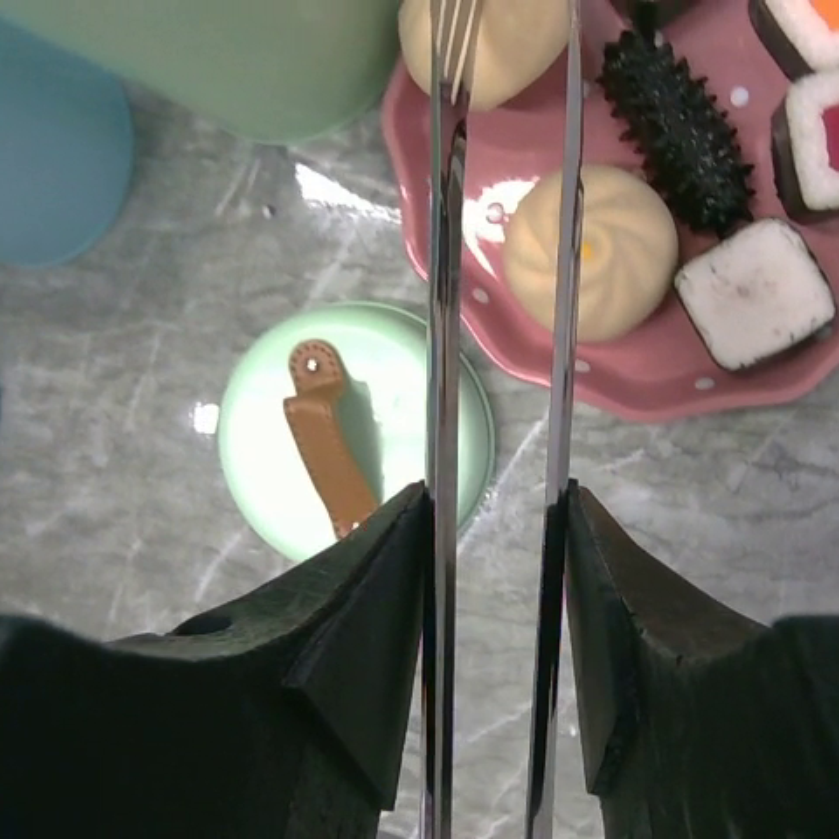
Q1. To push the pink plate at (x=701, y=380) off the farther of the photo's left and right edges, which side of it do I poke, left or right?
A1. Right

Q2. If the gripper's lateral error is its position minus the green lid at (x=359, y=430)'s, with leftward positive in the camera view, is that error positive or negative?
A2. Negative

